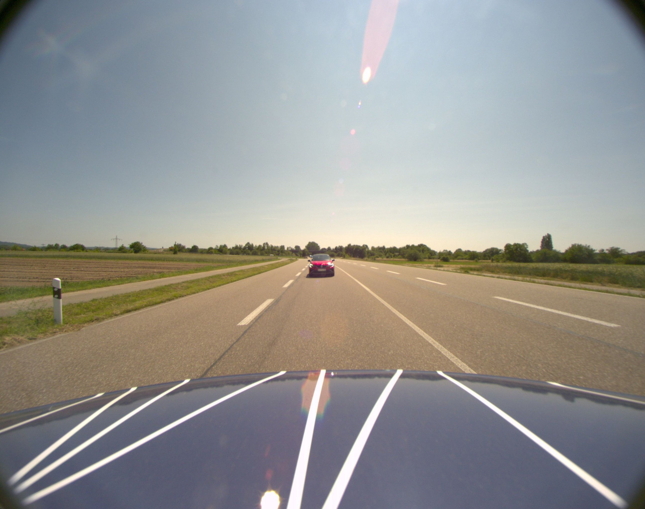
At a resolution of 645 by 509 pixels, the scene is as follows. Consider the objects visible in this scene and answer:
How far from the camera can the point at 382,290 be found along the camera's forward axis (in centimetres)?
1001

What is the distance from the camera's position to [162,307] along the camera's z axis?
798 centimetres

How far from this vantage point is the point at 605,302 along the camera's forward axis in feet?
22.5

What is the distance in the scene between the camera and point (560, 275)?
725 inches

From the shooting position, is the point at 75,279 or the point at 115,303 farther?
the point at 75,279

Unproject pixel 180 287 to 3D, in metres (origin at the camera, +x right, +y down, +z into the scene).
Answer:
(-7.91, 1.69, 12.54)

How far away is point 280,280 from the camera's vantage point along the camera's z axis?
1539cm

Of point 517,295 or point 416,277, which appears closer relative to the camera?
point 517,295

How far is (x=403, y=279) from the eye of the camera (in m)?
13.7

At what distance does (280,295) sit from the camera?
9.64 meters

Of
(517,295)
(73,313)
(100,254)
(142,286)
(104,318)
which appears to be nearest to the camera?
(104,318)

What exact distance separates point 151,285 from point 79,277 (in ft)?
42.8

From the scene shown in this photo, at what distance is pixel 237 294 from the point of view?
33.6 ft

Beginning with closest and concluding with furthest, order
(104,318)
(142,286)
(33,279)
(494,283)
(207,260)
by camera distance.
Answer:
(104,318)
(494,283)
(142,286)
(33,279)
(207,260)

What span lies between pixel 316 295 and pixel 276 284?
4.52 meters

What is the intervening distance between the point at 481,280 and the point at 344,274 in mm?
9019

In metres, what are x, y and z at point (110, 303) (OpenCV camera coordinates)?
(-8.03, 1.75, 8.52)

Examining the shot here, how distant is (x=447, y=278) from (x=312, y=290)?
28.4 feet

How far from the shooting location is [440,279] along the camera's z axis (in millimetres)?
13201

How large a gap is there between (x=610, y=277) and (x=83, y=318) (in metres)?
27.8

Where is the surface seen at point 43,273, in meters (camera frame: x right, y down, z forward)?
(-28.20, 1.67, 22.76)

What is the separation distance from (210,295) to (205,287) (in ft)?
11.6

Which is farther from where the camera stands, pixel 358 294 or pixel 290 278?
pixel 290 278
